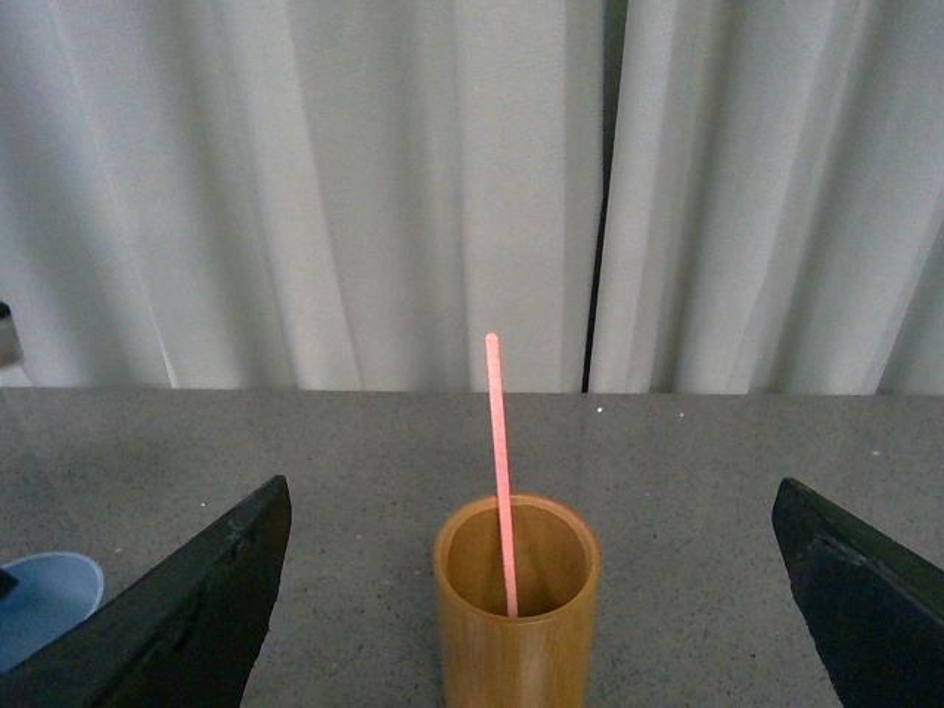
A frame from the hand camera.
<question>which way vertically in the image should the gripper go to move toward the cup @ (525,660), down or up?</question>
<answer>down</answer>
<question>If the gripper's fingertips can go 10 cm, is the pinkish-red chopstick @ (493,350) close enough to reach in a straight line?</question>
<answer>no</answer>
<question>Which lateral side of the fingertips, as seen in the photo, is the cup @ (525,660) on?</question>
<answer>right</answer>
